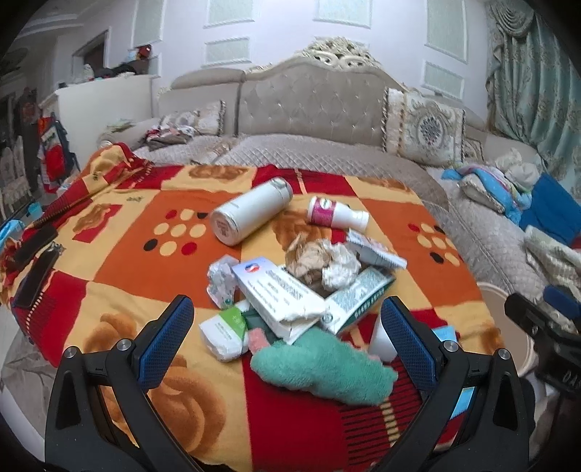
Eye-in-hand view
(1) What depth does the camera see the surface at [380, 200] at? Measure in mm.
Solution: ~518 millimeters
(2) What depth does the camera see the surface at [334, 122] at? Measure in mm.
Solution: ~1444 millimeters
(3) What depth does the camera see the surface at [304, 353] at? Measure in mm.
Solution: ~155 millimeters
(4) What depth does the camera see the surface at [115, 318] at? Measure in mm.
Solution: ~218 millimeters
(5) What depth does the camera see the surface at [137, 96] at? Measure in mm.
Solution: ~1417 millimeters
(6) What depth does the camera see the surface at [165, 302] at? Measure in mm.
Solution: ~256 millimeters
